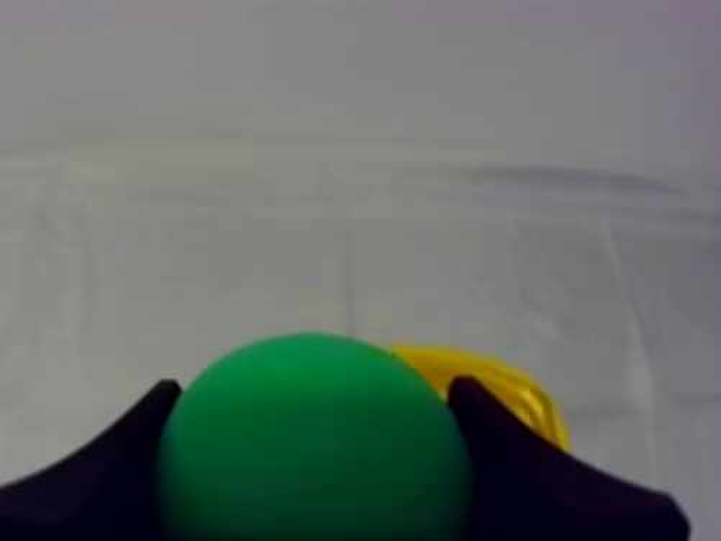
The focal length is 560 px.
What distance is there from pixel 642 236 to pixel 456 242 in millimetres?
190

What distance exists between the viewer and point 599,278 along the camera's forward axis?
431 millimetres

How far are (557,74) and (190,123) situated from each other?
30.1 cm

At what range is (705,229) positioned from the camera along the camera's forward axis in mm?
490

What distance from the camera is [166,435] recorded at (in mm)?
98

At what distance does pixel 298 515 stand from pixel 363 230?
0.337m

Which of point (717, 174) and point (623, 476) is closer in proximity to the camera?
point (623, 476)

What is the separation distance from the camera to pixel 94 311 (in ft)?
1.132

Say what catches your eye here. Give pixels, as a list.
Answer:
- green pear (314,452)

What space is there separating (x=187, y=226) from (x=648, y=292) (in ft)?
1.234

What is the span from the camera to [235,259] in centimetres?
38.3

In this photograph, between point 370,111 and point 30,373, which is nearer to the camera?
point 30,373

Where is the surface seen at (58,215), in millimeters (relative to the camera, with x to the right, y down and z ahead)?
(-227, -42, 376)

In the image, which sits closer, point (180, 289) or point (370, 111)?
point (180, 289)

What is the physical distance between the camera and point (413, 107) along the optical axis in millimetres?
439

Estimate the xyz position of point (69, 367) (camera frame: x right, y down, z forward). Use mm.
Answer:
(-187, 63, 322)

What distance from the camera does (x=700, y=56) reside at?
0.402m

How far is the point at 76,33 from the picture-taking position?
343mm
